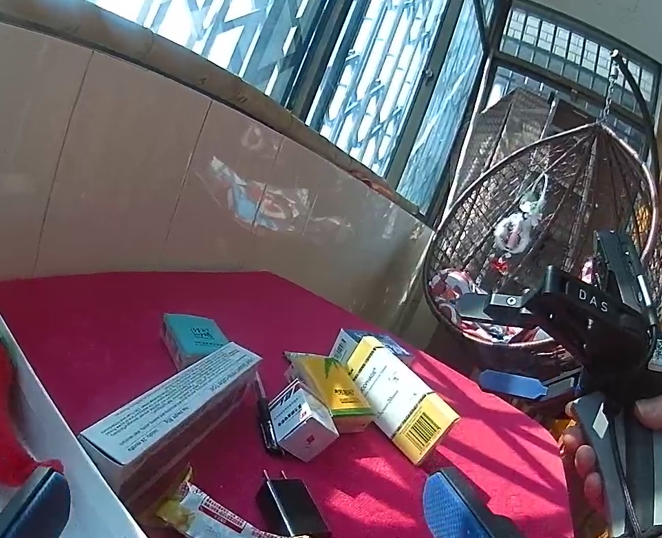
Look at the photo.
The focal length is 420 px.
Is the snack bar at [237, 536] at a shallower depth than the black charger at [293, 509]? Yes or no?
Yes.
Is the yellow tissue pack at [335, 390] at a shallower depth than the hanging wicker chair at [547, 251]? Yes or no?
Yes.
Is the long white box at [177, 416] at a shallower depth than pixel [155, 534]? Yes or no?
No.
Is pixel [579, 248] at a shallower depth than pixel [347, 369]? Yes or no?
No.
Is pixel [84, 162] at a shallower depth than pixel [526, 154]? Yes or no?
Yes.
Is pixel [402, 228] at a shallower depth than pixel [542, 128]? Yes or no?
Yes.
